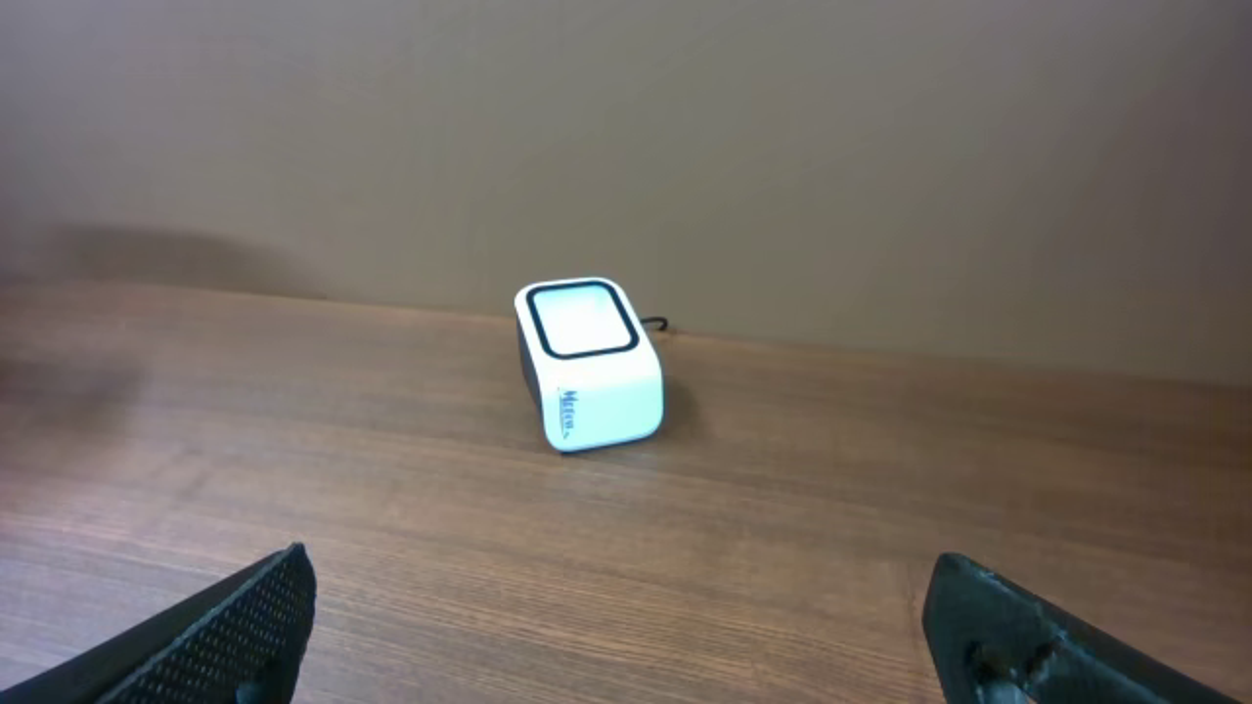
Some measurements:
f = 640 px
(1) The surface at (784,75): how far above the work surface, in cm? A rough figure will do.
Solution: It's 24 cm up.
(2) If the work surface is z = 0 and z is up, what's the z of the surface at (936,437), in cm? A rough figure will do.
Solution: Its height is 0 cm.
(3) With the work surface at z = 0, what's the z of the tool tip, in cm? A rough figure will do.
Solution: The tips are 19 cm up.
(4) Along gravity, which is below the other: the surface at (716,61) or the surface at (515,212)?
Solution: It's the surface at (515,212).
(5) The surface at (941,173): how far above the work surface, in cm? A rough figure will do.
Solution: It's 17 cm up.
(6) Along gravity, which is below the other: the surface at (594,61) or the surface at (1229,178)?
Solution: The surface at (1229,178) is lower.
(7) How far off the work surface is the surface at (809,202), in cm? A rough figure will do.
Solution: It's 14 cm up.
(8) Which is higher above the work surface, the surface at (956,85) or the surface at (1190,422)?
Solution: It's the surface at (956,85).
